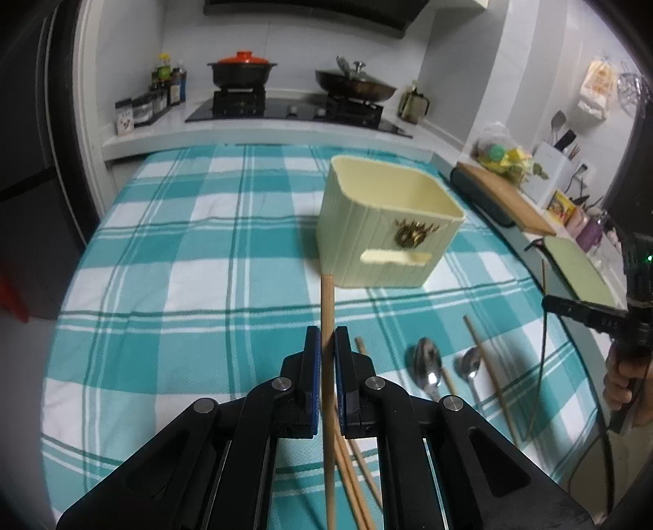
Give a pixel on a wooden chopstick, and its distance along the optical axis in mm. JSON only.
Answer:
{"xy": [327, 302], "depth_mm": 141}

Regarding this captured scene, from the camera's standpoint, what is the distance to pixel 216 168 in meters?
0.481

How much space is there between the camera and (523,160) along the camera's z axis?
2.015 ft

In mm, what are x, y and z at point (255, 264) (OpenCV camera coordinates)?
(-89, -7, 318)

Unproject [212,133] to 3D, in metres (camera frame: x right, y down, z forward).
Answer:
(-0.285, -0.348, 0.528)

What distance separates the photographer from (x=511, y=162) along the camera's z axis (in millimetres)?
658

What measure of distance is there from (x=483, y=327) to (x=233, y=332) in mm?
336

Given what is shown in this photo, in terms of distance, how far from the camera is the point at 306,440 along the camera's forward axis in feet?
0.611

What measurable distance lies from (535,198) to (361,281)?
90.6 cm

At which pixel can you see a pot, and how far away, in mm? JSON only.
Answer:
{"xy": [243, 69], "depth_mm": 580}

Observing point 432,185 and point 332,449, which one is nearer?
point 332,449

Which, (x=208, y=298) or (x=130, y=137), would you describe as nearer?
(x=208, y=298)

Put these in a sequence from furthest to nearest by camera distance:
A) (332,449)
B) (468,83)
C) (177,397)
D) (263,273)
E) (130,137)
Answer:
(468,83), (130,137), (263,273), (177,397), (332,449)

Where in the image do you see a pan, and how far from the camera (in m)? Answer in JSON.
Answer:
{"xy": [355, 84], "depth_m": 0.661}

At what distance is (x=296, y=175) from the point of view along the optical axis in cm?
49.8

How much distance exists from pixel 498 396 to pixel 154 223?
56.0 centimetres

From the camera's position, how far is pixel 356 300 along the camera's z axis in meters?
0.307

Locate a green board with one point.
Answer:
(580, 265)

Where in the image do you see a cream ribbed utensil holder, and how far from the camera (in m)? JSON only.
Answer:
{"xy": [384, 228], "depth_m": 0.253}

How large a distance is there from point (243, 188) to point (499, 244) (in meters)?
0.577

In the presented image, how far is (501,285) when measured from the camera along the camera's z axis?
1.259 feet

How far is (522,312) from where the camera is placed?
348 mm
